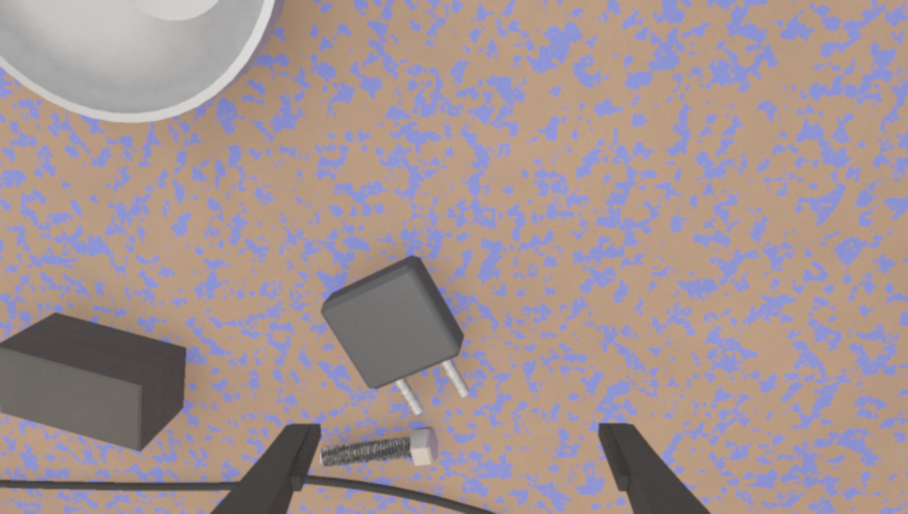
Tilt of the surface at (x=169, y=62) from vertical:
55°
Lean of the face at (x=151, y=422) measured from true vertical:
0°
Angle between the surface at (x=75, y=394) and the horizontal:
0°
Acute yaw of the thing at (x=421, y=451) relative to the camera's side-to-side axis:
13°
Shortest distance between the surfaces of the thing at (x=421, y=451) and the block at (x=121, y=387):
2 in
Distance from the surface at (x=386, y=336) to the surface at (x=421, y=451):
2 in
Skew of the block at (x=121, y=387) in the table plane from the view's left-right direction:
12°
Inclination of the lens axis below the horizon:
69°
